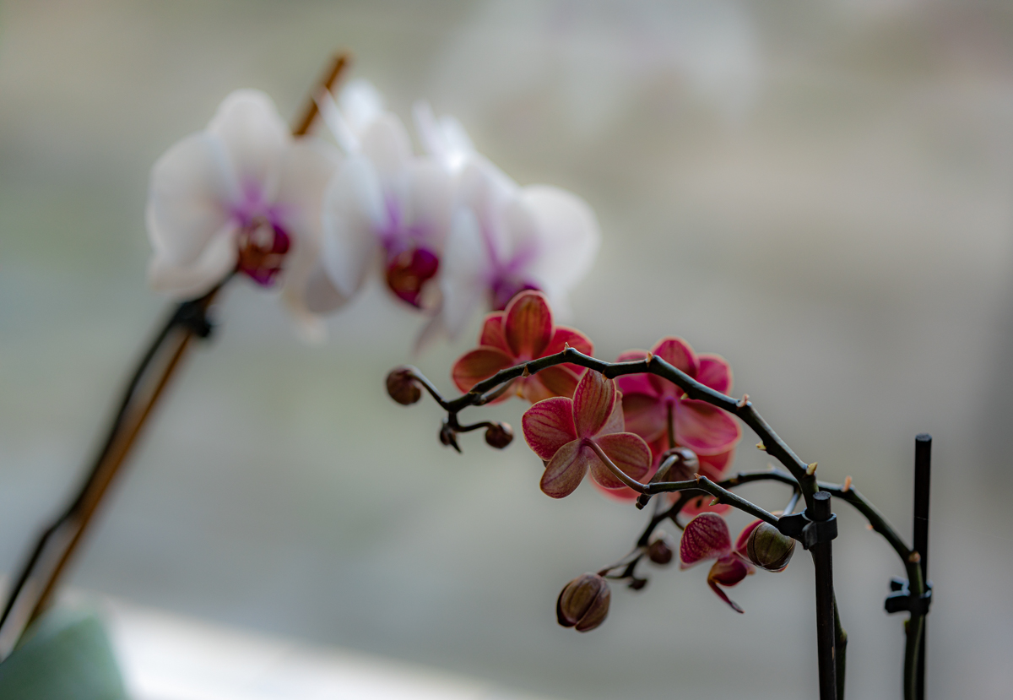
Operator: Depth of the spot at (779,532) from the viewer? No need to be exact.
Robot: The estimated depth of the spot at (779,532) from the camera is 26 cm.
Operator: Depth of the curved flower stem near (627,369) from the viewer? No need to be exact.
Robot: The estimated depth of the curved flower stem near (627,369) from the camera is 27 cm.
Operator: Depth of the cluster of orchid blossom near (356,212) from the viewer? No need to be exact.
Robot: The estimated depth of the cluster of orchid blossom near (356,212) from the camera is 40 cm.
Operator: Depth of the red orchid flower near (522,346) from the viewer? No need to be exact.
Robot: The estimated depth of the red orchid flower near (522,346) from the camera is 32 cm.
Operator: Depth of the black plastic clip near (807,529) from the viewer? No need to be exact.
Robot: The estimated depth of the black plastic clip near (807,529) from the camera is 25 cm.
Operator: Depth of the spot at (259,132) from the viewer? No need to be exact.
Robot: The estimated depth of the spot at (259,132) from the camera is 43 cm.
